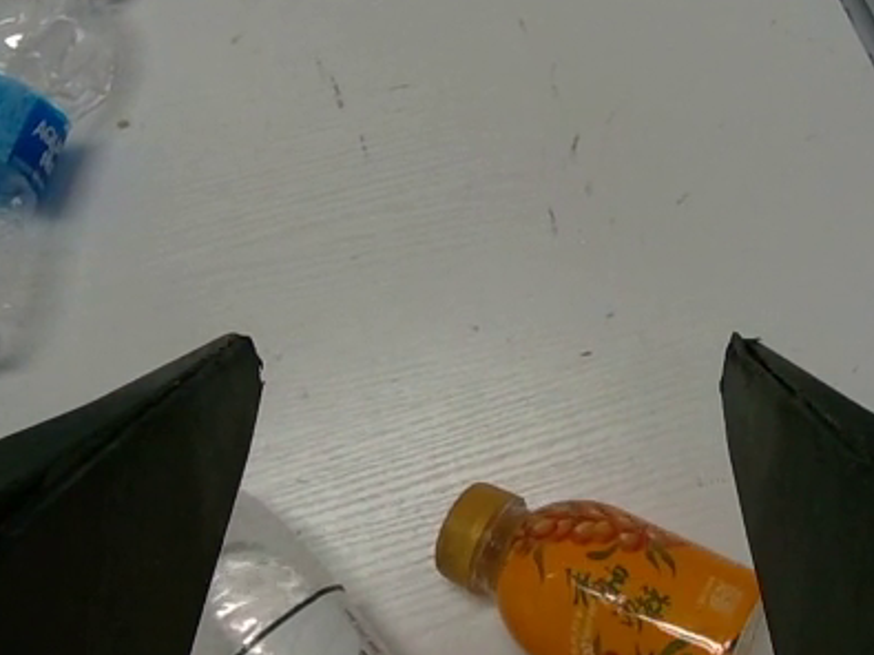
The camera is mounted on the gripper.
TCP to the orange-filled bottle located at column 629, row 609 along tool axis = 1.1 centimetres
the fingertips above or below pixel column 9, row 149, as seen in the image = below
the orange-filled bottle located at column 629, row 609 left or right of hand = right
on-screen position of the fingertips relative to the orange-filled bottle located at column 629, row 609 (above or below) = above
